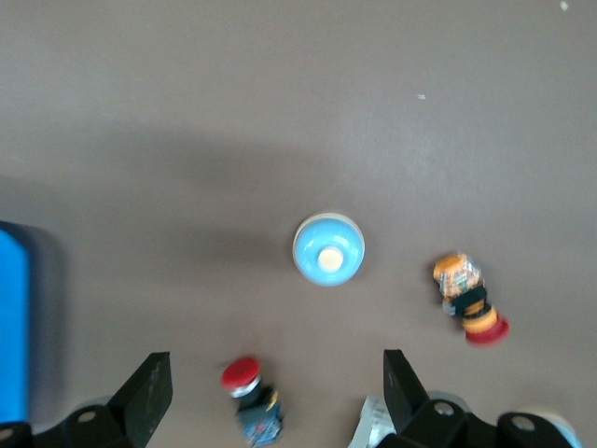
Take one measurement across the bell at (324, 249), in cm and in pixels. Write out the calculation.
Physical span: about 6.0 cm
Edges: (293, 249), (364, 249)
Apparent span = 364 - 293 = 71 px
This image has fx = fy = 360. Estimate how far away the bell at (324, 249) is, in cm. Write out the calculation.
Distance = focal length * physical span / apparent span = 360 * 6.0 / 71 = 30.4 cm
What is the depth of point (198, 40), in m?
0.306
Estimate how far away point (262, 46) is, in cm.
30.4
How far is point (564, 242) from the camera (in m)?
0.320
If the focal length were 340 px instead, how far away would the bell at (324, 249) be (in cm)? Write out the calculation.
Distance = focal length * physical span / apparent span = 340 * 6.0 / 71 = 28.7 cm
